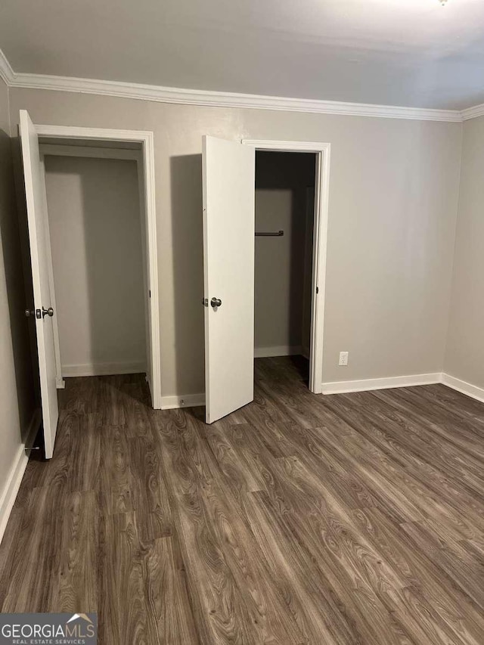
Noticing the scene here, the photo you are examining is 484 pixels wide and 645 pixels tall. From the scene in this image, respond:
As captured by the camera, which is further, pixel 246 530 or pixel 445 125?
pixel 445 125

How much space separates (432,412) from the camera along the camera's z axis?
12.0ft

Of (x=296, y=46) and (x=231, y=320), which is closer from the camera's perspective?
(x=296, y=46)

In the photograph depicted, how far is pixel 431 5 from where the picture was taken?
200 cm

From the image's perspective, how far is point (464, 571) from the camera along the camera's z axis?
193cm

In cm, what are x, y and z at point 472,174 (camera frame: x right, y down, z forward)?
(201, -129, 391)

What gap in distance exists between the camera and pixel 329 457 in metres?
2.91

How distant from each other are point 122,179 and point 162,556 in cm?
349

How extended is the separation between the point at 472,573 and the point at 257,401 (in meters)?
2.18

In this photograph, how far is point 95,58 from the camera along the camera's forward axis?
2.66 m

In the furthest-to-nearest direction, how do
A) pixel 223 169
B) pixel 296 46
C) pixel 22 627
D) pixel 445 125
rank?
pixel 445 125, pixel 223 169, pixel 296 46, pixel 22 627

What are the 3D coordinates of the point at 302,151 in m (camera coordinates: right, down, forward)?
(0.49, -1.40, 3.67)

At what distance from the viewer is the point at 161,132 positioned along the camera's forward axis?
10.9 ft

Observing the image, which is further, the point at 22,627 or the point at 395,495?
the point at 395,495

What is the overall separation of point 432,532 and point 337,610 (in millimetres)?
729

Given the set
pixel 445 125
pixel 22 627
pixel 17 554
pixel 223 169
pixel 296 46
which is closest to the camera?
pixel 22 627

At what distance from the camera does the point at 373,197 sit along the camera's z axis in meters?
3.88

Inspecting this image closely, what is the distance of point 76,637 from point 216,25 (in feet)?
8.84

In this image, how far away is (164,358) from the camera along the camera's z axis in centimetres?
362

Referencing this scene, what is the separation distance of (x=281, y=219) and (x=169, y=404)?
2548 millimetres

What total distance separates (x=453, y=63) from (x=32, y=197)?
8.59 feet

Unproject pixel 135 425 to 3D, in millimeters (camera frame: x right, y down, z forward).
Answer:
(-796, 770, 3361)

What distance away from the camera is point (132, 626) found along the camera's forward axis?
1.64m
